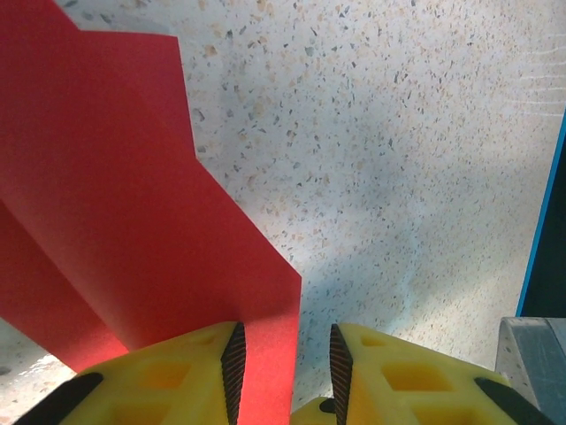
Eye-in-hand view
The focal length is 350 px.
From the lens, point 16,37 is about 7 centimetres away.
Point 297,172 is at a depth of 14 centimetres.
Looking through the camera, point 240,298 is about 10 centimetres away.
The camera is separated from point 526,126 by 34 centimetres.
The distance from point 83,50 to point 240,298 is 7 centimetres.
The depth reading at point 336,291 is 18 centimetres.
